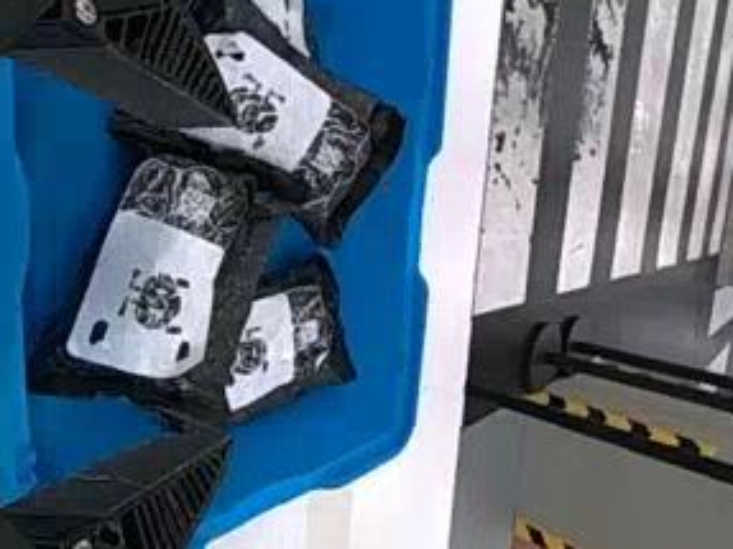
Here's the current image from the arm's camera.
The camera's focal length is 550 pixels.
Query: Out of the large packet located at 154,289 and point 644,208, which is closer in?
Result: The large packet located at 154,289.
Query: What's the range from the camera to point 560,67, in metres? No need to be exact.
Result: 2.18 metres.
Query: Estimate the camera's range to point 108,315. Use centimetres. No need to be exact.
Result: 25 centimetres.
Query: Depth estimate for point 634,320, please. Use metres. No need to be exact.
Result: 3.54 metres.
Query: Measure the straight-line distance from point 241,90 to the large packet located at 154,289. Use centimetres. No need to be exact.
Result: 10 centimetres.
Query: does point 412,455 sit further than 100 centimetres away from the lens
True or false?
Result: False.
